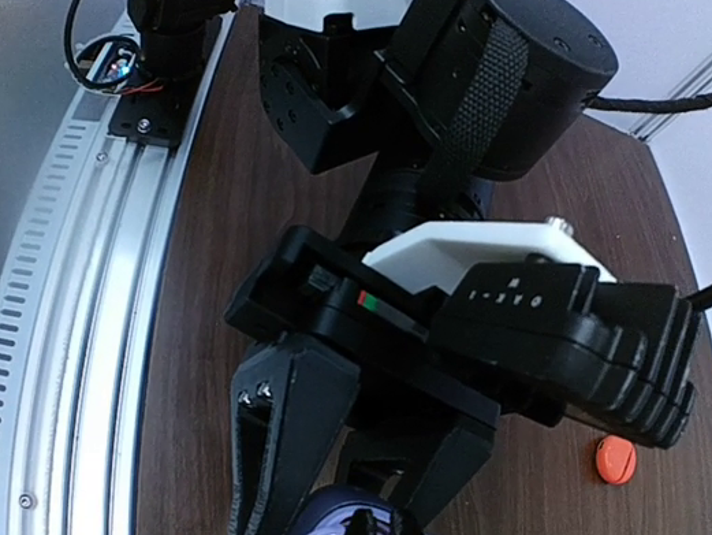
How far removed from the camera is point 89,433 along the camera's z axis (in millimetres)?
264

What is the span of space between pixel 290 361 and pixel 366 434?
0.167ft

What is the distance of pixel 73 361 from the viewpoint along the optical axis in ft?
0.918

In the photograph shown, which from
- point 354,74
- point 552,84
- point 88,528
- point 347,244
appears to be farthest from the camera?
point 88,528

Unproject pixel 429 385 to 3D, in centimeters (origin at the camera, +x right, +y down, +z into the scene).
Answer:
(2.1, 3.4, 12.9)

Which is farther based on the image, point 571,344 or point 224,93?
point 224,93

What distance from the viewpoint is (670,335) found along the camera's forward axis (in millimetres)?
61

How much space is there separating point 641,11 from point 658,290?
70.9 cm

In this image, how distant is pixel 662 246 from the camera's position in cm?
57.5

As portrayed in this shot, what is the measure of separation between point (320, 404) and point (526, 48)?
11.5 cm

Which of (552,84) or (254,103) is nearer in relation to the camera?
(552,84)

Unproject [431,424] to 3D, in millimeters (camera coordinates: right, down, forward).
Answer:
(23, 48, 135)

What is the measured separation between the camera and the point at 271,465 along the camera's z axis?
4.35 inches

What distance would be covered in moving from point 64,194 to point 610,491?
1.850 feet

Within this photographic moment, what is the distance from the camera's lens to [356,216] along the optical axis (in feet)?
0.593

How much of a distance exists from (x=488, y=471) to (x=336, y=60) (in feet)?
1.057

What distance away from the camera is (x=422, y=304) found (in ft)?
0.451

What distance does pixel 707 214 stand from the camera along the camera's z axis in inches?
23.37

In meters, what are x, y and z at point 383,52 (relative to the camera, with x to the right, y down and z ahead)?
(0.010, -0.086, 0.172)

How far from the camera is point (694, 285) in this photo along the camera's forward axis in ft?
1.869

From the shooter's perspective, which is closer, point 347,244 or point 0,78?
point 347,244

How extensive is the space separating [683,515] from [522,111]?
52.9 centimetres

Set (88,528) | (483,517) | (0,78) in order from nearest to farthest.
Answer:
(88,528), (483,517), (0,78)
